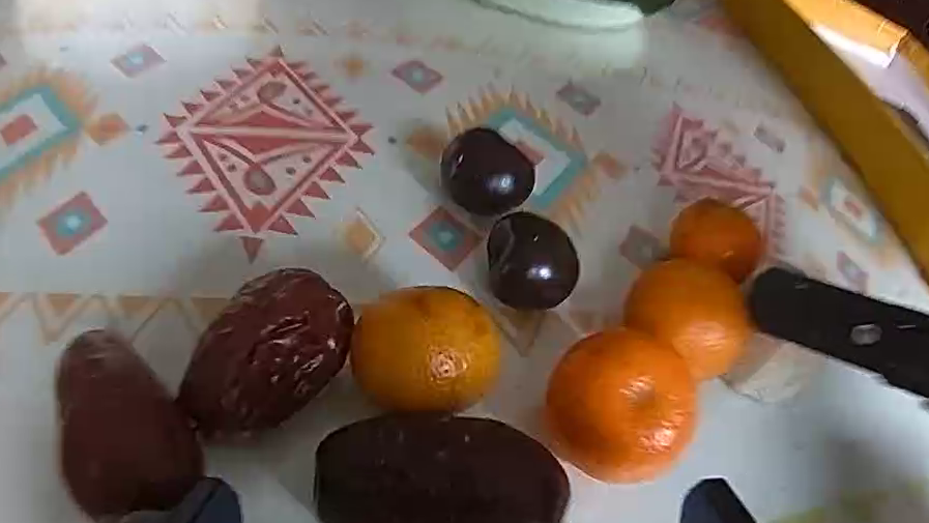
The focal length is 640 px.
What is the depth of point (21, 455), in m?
0.12
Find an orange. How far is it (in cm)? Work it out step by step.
Position in the image: (621, 396)
Endpoints: (621, 328), (621, 481)
Apparent size = 481 - 328 = 153 px
True size ~ 3.5 cm
Depth = focal length * true size / apparent size = 640 * 3.5 / 153 = 14.6 cm
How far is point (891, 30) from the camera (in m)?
0.45
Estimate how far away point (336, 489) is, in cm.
11.7
